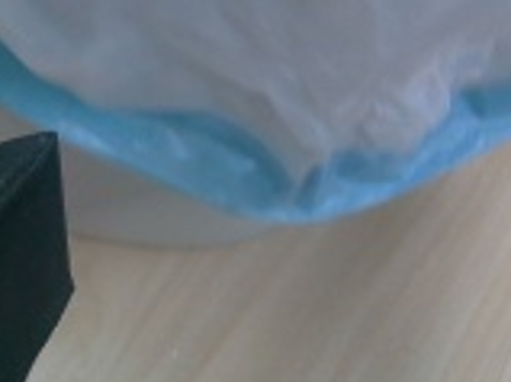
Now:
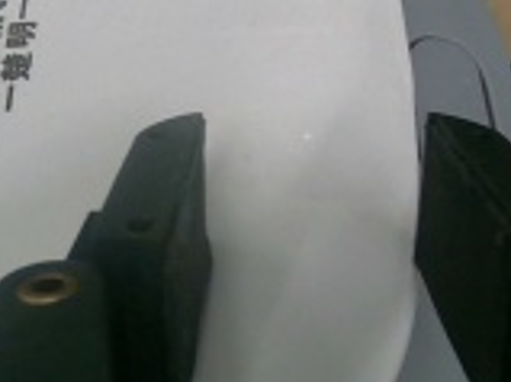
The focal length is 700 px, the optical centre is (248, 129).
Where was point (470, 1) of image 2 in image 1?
out of view
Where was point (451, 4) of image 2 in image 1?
out of view
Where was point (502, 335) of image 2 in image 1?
on the gripper
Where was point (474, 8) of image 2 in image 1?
out of view
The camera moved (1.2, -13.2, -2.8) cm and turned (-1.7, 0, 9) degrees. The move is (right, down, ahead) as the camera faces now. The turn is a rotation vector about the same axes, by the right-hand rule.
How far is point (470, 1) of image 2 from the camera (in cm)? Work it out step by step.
Same point in image 1: out of view, so can't triangulate
Depth ~ 17.6 cm
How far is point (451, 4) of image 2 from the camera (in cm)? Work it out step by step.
Same point in image 1: out of view, so can't triangulate
Depth ~ 17.3 cm
